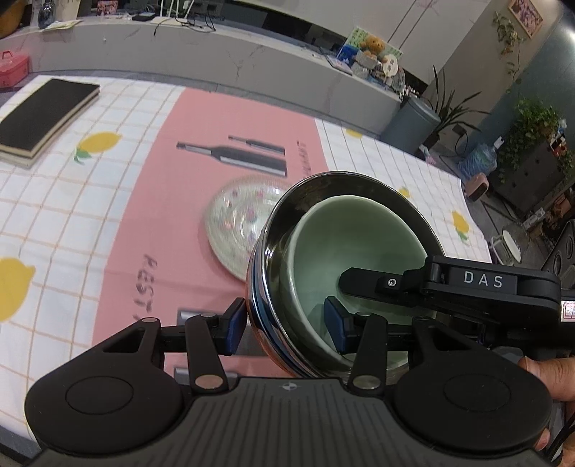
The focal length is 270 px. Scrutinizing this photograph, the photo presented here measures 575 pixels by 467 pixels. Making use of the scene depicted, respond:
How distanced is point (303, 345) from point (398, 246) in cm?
10.2

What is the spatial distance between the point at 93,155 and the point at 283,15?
60.54 inches

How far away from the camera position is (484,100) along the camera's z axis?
156.4 cm

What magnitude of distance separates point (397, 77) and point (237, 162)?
1.66 metres

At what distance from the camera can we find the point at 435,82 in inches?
59.49

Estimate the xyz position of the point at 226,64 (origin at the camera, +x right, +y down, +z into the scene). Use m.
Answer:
(-0.330, -0.940, 1.191)

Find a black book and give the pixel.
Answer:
[40,119]

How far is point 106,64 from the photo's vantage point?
99.8 cm

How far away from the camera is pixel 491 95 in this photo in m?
1.51

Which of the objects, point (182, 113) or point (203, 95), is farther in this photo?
point (203, 95)

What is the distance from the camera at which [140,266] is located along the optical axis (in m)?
0.24

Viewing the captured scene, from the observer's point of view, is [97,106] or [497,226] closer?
[97,106]

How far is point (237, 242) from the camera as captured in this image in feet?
0.98

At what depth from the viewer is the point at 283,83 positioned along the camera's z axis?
4.349ft

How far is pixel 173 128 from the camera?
0.37m

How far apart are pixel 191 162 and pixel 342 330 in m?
0.32

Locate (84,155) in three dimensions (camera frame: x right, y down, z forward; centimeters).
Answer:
(-28.5, -11.8, 28.1)

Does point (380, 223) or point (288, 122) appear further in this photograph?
point (288, 122)

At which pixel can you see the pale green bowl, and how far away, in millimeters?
(356, 244), 182 millimeters
